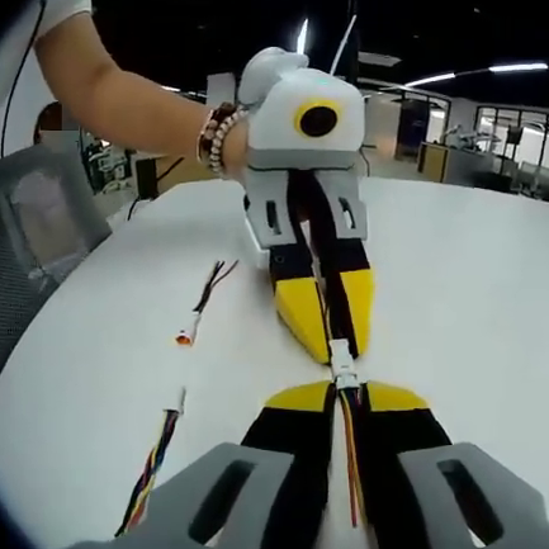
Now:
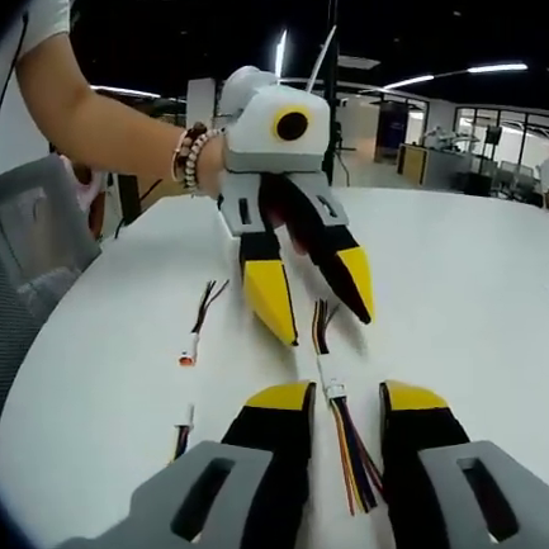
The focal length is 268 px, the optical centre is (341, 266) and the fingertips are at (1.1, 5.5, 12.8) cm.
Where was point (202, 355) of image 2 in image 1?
[201, 335]
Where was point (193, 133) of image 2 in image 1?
[219, 115]
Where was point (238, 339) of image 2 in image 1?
[243, 321]
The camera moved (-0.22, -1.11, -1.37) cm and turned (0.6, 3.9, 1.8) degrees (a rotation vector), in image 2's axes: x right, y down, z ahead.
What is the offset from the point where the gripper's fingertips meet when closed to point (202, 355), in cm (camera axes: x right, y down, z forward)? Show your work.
Match in image 1: (201, 335)
Lens distortion: too large to triangulate
Depth ≈ 15.8 cm
Right of the camera ≈ -9.5 cm
Down from the camera ≈ 6.1 cm
Offset = (right, down, depth) − fingertips = (-9.5, 6.1, 15.8) − (1.1, 5.5, 12.8) = (-10.6, 0.6, 3.0) cm
If I closed now, would that point be between the fingertips? no
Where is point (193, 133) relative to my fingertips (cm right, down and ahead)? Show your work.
Match in image 1: (219, 115)
Lens distortion: too large to triangulate
Depth ≈ 20.8 cm
Right of the camera ≈ -14.3 cm
Down from the camera ≈ -12.9 cm
Offset = (right, down, depth) − fingertips = (-14.3, -12.9, 20.8) − (1.1, 5.5, 12.8) = (-15.4, -18.4, 8.0) cm
If I closed now, would that point be between the fingertips? no
